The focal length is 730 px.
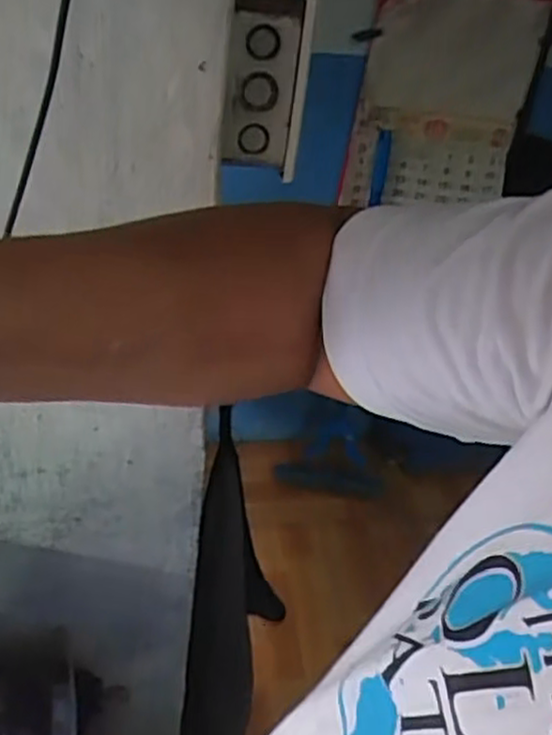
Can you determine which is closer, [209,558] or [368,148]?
[209,558]

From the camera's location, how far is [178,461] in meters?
0.583

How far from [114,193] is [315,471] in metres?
1.411

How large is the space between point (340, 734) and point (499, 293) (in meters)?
0.193

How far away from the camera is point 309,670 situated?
5.019 feet

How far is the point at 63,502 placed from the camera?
594mm

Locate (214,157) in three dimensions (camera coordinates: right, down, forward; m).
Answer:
(-0.038, -0.130, 0.445)

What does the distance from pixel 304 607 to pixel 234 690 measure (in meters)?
0.797

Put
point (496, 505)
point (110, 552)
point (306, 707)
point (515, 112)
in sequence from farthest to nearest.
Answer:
1. point (515, 112)
2. point (110, 552)
3. point (306, 707)
4. point (496, 505)

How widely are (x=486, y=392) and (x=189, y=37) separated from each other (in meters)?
0.240

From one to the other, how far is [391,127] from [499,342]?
1.351m

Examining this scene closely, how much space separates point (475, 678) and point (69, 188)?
0.360m

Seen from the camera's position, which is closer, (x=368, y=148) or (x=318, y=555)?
(x=368, y=148)

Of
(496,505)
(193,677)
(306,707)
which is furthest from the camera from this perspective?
(193,677)

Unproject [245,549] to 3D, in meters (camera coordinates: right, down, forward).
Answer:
(-0.033, 0.195, 0.788)

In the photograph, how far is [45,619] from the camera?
680 mm

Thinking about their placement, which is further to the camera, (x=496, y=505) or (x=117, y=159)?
(x=117, y=159)

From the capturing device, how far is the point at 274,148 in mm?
486

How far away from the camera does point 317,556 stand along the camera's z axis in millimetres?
1757

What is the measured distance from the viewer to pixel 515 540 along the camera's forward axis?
264 millimetres

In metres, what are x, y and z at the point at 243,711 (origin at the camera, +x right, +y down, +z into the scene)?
(-0.040, 0.422, 0.910)

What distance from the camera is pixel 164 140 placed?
43.4 cm

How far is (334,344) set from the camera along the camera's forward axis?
0.334 metres
